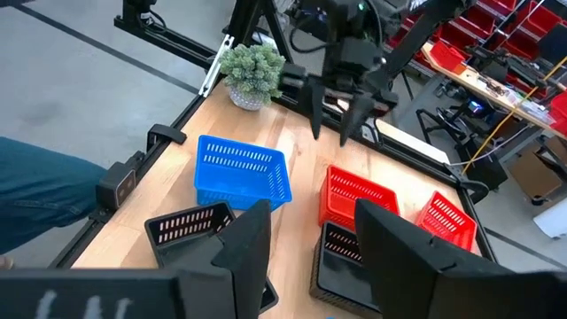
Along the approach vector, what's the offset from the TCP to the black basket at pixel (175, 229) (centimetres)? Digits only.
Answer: 22.8
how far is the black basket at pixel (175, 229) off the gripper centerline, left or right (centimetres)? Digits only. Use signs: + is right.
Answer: -15.8
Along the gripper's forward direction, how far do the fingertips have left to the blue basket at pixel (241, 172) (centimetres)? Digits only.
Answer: 39.2
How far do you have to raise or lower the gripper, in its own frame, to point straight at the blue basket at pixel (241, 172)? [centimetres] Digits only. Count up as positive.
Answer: -14.8
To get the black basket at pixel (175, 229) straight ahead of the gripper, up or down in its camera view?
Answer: down
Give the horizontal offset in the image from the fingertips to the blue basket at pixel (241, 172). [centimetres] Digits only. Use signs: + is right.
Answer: -9.5
